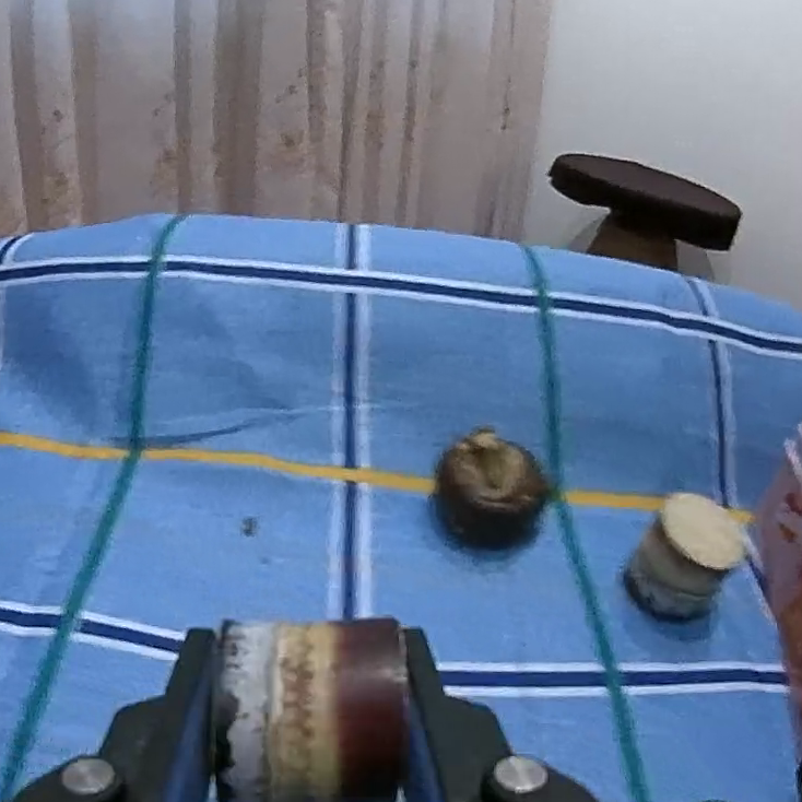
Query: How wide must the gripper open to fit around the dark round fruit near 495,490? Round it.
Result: Roughly 4 cm.
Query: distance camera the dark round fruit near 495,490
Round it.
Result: The dark round fruit near 495,490 sits about 21 cm away.
